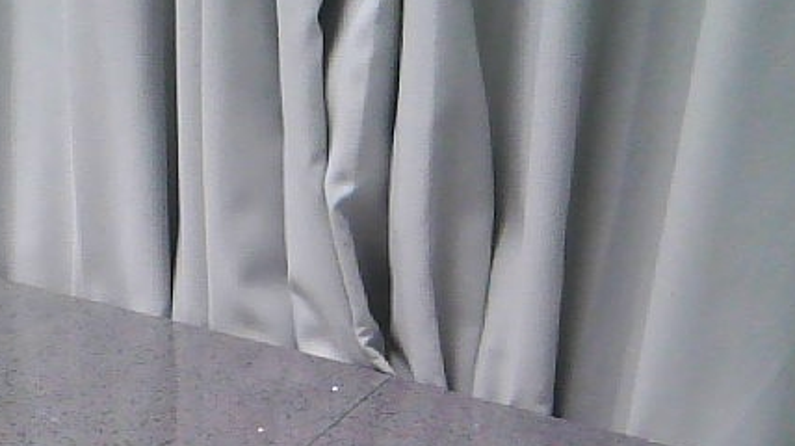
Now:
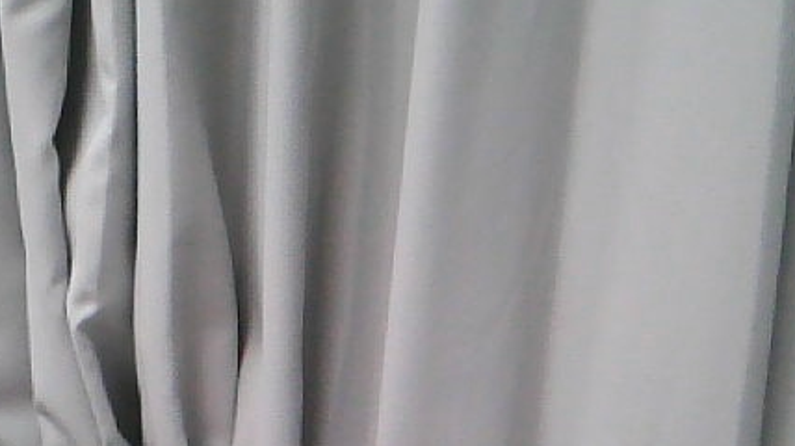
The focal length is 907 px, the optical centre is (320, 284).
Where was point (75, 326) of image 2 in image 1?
[331, 205]
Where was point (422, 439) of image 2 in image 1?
[696, 337]
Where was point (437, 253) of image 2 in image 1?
[732, 133]
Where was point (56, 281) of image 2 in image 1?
[314, 160]
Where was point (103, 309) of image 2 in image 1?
[359, 190]
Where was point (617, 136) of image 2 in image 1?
out of view
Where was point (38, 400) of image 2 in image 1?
[291, 278]
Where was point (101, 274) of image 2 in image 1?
[359, 154]
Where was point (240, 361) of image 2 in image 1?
[494, 249]
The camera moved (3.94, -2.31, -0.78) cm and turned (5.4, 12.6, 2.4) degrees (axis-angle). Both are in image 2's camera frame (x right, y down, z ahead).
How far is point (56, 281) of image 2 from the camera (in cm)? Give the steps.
Same point in image 1: (314, 160)
Lens distortion: small
Corrected for the turn = (314, 160) rotated by (-5.4, -12.6, -2.4) degrees = (108, 249)
Parallax in x = 108 − 56 = 52 px
Pixels from centre = 108 − 320 = -212 px
Depth = (focal length × move right − pixels from centre × move ahead) ÷ parallax = (907 × 3.94 − (-212) × (-0.78)) ÷ 52 = (3573.58 − 165.36) ÷ 52 = 3408.22 ÷ 52 = 65.5 cm
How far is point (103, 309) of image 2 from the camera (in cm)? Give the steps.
Same point in image 1: (359, 190)
Lens distortion: small
Corrected for the turn = (359, 190) rotated by (-5.4, -12.6, -2.4) degrees = (156, 278)
Parallax in x = 156 − 103 = 53 px
Pixels from centre = 156 − 320 = -164 px
Depth = (focal length × move right − pixels from centre × move ahead) ÷ parallax = (907 × 3.94 − (-164) × (-0.78)) ÷ 53 = (3573.58 − 127.92) ÷ 53 = 3445.66 ÷ 53 = 65.0 cm
